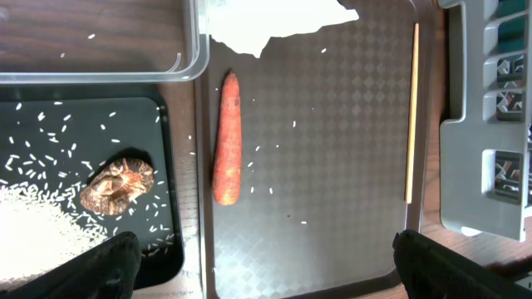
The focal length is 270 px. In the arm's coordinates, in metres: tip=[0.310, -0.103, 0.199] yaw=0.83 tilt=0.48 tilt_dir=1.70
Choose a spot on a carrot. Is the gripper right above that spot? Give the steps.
Carrot: pixel (228, 159)
Spot straight below the gripper: (207, 163)
Offset right in the image ~ 0.018 m
Offset up in the image ~ 0.007 m
Image right, in the arm's axes = (cos(yaw), sin(yaw)) = (cos(0.83), sin(0.83)) = (0.675, 0.738)
Image up, in the arm's axes = (-sin(yaw), cos(yaw)) = (-0.738, 0.675)
Move = offset right * image right + offset up * image up = 0.018 * (0.675, 0.738) + 0.007 * (-0.738, 0.675) = (0.007, 0.018) m
Target = tip + move = (0.310, -0.103) + (0.007, 0.018) = (0.317, -0.085) m
Distance to move = sqrt(0.007**2 + 0.018**2) = 0.019 m
Lined up (within 0.02 m)? 0.019 < 0.02, so yes
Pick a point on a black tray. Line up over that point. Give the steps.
Black tray: pixel (296, 243)
Spot straight below the gripper: (207, 163)
Offset right in the image ~ 0.106 m
Offset up in the image ~ -0.105 m
Image right, in the arm's axes = (cos(yaw), sin(yaw)) = (cos(0.83), sin(0.83)) = (0.675, 0.738)
Image up, in the arm's axes = (-sin(yaw), cos(yaw)) = (-0.738, 0.675)
Move = offset right * image right + offset up * image up = 0.106 * (0.675, 0.738) + (-0.105) * (-0.738, 0.675) = (0.149, 0.007) m
Target = tip + move = (0.310, -0.103) + (0.149, 0.007) = (0.459, -0.096) m
Distance to move = sqrt(0.149**2 + 0.007**2) = 0.149 m
Lined up already (within 0.02 m)? 0.149 >= 0.02, so no
